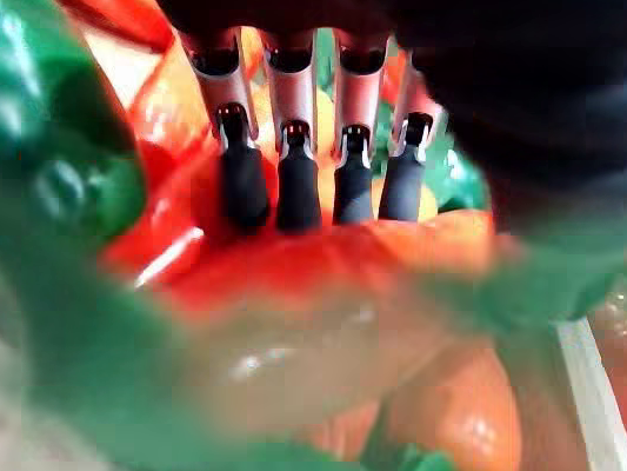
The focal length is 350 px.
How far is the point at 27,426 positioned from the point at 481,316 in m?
0.138

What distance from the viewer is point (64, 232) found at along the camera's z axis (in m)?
0.098

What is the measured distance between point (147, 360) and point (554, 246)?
107 mm

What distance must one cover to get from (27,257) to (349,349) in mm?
92

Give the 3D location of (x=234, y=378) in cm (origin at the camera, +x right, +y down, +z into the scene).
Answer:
(-2.1, 3.9, 10.0)

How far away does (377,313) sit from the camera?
11.8 centimetres

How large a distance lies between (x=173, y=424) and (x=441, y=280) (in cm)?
9.2

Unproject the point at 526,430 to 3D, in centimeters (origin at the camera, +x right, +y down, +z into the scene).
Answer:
(8.0, 7.3, 13.2)

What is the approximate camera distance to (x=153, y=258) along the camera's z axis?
114mm

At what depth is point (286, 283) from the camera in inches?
4.40

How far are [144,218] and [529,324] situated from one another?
15.0 cm

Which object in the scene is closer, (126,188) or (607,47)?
(607,47)

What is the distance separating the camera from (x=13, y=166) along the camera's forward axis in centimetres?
9.0

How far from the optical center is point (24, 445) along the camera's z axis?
0.277 feet

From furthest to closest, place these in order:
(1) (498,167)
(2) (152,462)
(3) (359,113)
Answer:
1. (3) (359,113)
2. (2) (152,462)
3. (1) (498,167)

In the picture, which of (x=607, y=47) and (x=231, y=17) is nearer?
(x=607, y=47)

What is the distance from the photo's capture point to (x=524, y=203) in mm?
73

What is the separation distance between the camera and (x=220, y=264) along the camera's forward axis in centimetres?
11.4

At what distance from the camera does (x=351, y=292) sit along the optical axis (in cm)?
11.6

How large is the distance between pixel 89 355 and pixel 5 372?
0.017 metres

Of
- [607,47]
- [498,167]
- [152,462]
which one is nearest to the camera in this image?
[607,47]

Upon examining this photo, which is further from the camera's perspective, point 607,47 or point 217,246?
point 217,246

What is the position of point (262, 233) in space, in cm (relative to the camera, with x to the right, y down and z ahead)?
(-1.7, -0.1, 12.3)
